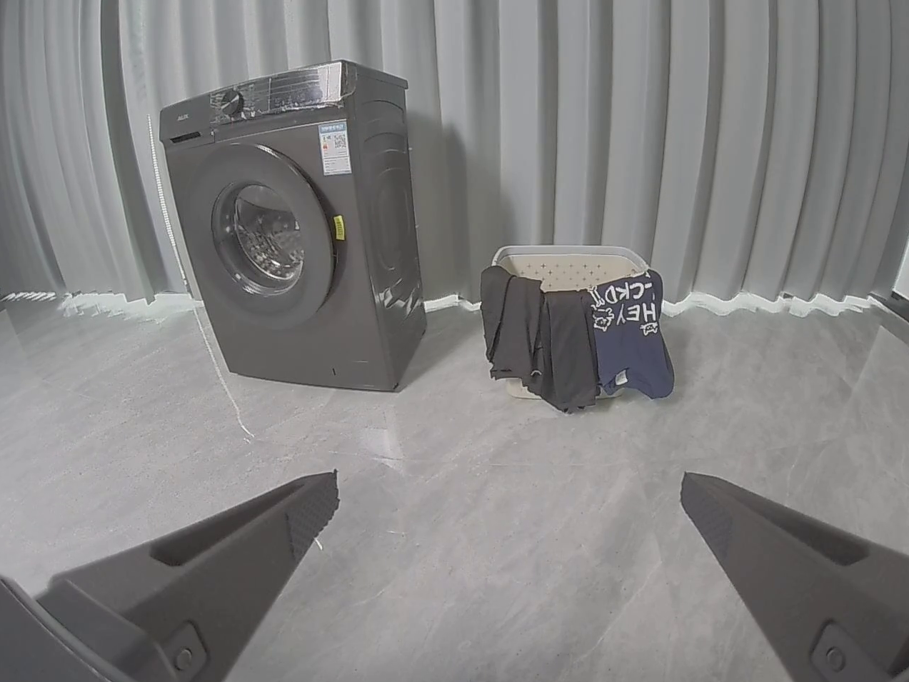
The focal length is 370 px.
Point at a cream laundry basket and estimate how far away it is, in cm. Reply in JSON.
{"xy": [566, 261], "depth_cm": 104.7}
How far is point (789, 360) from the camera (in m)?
1.050
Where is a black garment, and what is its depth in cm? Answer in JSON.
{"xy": [530, 334], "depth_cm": 80.8}
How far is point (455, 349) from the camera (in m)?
1.210
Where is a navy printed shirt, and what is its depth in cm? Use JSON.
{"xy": [630, 330], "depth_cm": 80.7}
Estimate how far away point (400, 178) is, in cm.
100.6
